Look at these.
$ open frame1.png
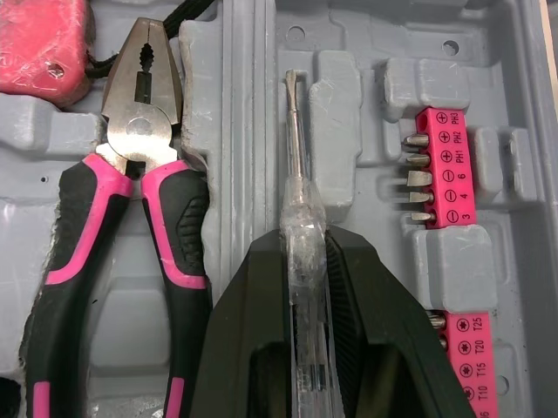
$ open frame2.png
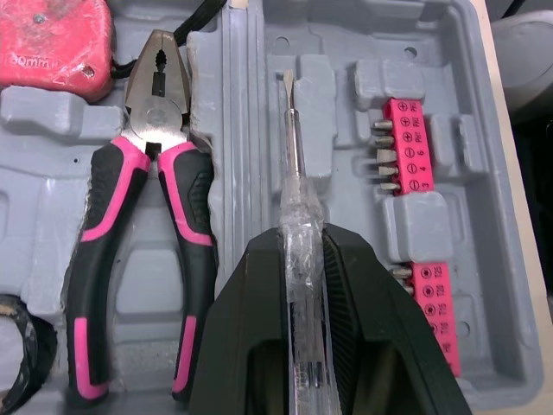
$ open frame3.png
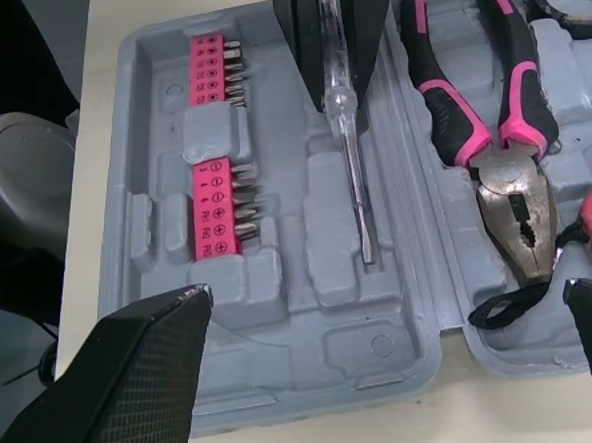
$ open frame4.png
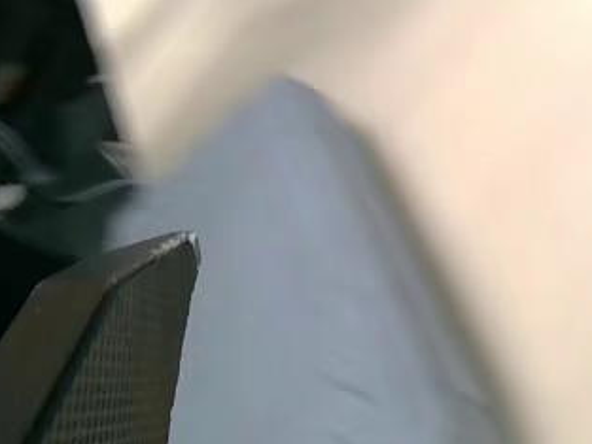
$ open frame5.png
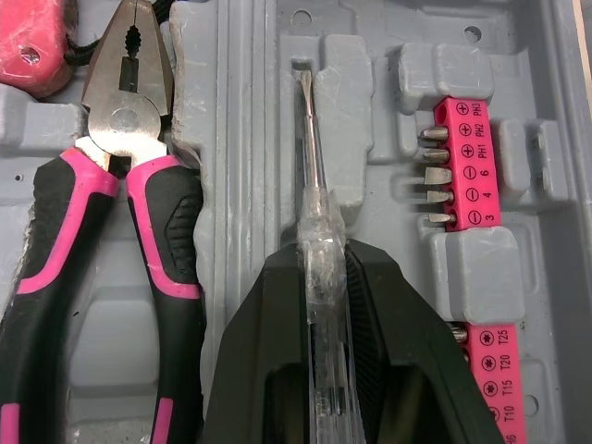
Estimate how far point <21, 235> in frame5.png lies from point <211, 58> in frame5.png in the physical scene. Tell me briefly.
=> Close to 8.0 cm.
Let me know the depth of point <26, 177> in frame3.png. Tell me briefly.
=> Approximately 35.9 cm.
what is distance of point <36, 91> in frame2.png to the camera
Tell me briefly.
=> Point <36, 91> in frame2.png sits about 13.8 cm away.
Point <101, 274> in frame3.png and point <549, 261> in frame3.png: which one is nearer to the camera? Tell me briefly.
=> Point <549, 261> in frame3.png is closer to the camera.
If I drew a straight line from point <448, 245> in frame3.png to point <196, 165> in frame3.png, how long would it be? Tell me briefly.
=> The distance is about 10.8 cm.
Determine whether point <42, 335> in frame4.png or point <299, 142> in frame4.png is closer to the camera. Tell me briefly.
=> The closer one is point <42, 335> in frame4.png.
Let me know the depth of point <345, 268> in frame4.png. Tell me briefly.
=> The camera is 25.5 cm from point <345, 268> in frame4.png.
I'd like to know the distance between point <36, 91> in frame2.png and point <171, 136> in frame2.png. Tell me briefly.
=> My estimate is 5.7 cm.
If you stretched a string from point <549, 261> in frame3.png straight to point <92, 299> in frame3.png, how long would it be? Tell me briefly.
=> Best guess: 17.7 cm.
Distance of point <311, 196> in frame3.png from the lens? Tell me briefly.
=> It's about 20.7 cm away.
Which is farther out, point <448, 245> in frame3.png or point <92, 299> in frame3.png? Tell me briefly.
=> It would be point <92, 299> in frame3.png.
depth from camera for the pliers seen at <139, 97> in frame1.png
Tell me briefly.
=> It's roughly 12.0 cm from the lens.
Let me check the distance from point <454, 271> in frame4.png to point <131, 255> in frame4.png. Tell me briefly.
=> ~16.9 cm
